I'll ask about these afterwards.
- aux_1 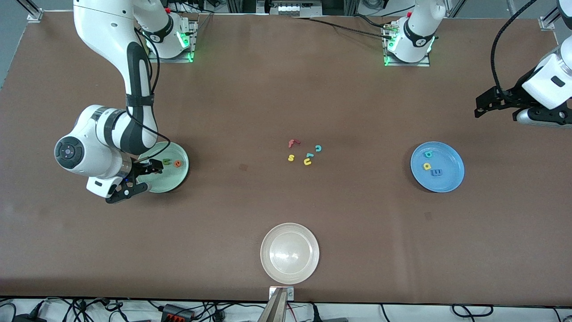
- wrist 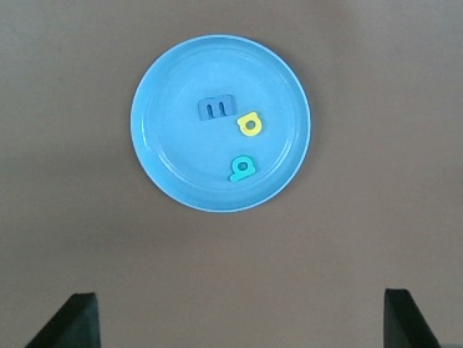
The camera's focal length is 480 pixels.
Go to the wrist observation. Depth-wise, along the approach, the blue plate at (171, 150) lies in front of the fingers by 39 cm.
